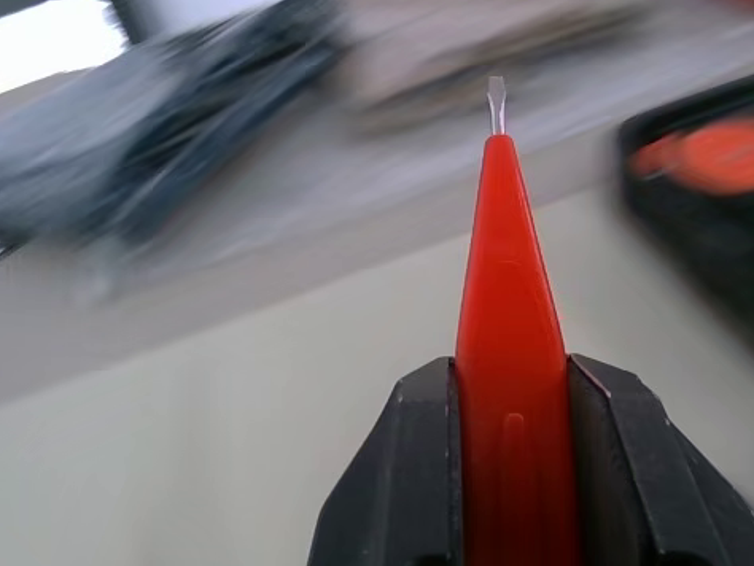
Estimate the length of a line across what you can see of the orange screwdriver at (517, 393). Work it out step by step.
True size ~ 1.5 cm
Edges: (459, 395), (567, 392)
Apparent size = sqrt((567 - 459)**2 + (395 - 392)**2) = 108 px
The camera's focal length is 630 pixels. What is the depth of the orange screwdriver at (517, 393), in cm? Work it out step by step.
Depth = focal length * true size / apparent size = 630 * 1.5 / 108 = 8.8 cm
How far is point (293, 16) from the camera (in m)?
0.345
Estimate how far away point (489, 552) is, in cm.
7.7
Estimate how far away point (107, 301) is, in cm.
26.6
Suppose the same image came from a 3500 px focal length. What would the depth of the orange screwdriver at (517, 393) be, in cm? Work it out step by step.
Depth = focal length * true size / apparent size = 3500 * 1.5 / 108 = 48.6 cm
